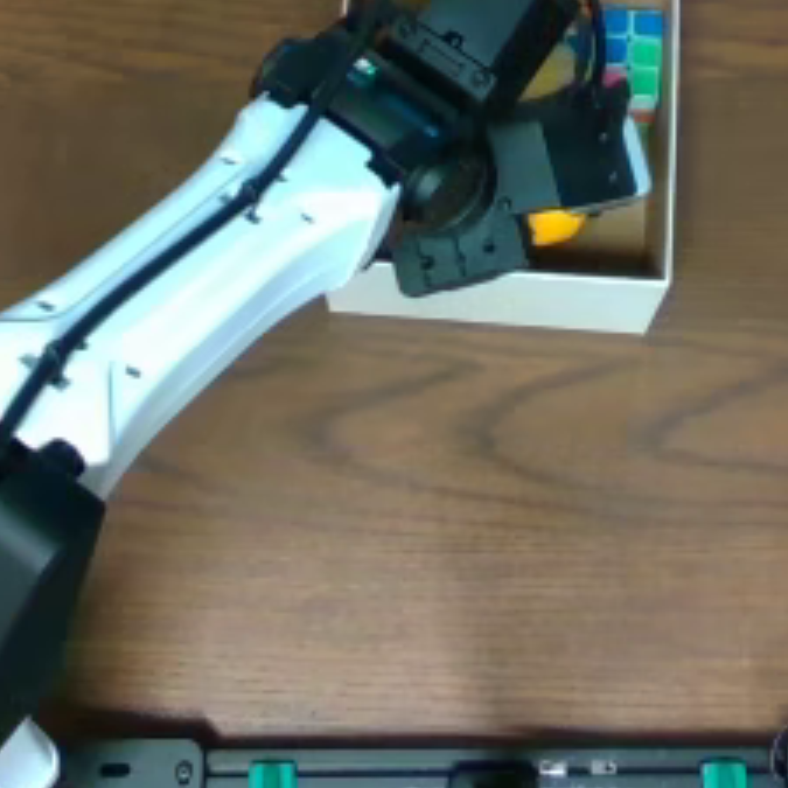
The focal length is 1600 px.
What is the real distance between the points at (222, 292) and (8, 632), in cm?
12.5
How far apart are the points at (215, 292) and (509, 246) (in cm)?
27.3
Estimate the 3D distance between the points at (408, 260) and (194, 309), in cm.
27.7
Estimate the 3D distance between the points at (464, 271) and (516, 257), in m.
0.026
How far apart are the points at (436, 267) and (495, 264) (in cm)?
2.9
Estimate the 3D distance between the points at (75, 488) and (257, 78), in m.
0.218
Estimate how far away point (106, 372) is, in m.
0.470
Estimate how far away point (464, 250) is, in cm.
76.0
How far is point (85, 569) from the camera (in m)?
0.453
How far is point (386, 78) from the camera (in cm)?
59.9
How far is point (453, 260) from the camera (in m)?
0.761
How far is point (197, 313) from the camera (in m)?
0.497
